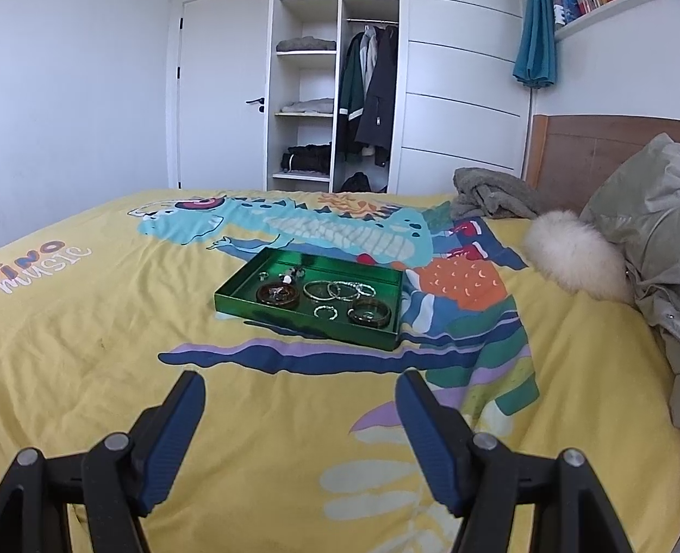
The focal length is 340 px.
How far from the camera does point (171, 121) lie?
2.328 meters

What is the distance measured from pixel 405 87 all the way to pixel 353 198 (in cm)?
75.0

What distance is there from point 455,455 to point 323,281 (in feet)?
1.922

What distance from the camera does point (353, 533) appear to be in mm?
233

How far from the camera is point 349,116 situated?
1.718 meters

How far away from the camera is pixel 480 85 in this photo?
1427mm

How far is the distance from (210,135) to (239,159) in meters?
0.337

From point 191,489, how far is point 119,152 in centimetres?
246.4

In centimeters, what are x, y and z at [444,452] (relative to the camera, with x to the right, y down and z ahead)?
(2.9, 4.6, 7.8)

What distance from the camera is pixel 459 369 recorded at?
0.440 metres

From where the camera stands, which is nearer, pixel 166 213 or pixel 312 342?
pixel 312 342

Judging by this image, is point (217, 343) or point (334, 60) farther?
point (334, 60)

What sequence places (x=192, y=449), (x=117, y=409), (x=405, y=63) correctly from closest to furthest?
1. (x=192, y=449)
2. (x=117, y=409)
3. (x=405, y=63)

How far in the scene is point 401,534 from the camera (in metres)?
0.232

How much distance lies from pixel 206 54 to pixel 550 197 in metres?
2.547

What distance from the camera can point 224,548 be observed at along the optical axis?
205mm

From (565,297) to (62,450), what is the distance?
2.428 ft

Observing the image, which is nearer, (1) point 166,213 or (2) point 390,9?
(1) point 166,213

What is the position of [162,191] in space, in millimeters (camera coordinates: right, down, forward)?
(-832, -410, 1384)

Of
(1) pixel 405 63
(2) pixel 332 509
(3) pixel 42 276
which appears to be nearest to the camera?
(2) pixel 332 509

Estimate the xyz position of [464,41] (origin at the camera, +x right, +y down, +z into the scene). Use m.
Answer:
(0.690, -1.213, 1.337)

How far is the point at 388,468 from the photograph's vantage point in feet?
0.985

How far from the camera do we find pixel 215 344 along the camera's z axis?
0.459m
